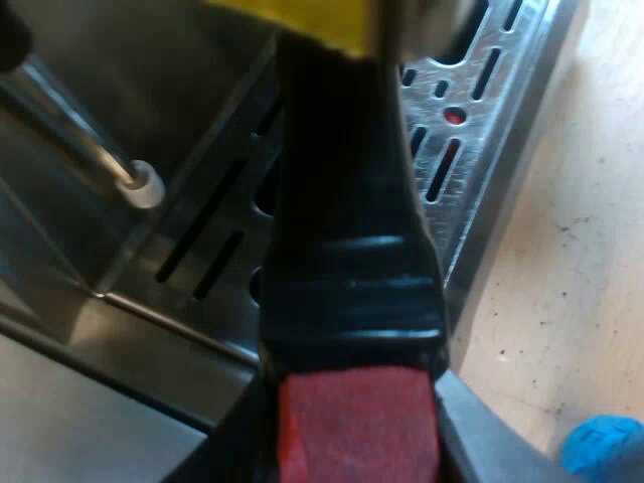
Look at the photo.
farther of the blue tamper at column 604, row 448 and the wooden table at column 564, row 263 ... The wooden table.
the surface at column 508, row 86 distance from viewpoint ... 0.28 metres.
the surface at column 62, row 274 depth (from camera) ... 0.21 metres.
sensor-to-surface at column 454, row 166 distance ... 0.26 metres.
